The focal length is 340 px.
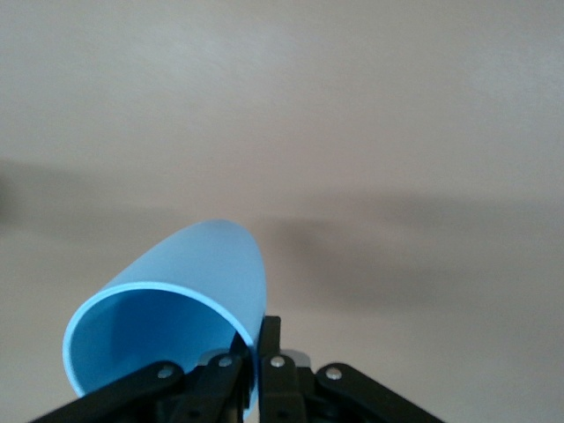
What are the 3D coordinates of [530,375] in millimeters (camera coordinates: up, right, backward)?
(-178, 268, -368)

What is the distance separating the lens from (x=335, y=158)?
0.324 meters

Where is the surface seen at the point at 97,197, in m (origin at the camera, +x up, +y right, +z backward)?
(0.016, -0.194, -0.352)

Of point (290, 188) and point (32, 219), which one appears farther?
point (32, 219)

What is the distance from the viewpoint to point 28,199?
14.09 inches

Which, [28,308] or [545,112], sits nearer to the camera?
[545,112]

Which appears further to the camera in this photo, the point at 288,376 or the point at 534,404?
the point at 534,404

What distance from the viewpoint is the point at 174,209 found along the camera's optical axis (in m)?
0.349

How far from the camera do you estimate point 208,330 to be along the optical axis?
0.628ft

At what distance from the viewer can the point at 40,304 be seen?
0.391m

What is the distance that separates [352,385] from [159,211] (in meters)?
0.294

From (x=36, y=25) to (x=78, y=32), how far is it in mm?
40

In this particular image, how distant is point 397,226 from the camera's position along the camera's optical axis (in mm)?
336

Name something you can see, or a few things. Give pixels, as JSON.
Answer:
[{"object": "cup", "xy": [181, 300]}]

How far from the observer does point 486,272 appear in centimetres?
34.1

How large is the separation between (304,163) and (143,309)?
7.96 inches

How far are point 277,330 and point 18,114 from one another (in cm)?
35.5

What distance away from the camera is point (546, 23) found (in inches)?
11.11
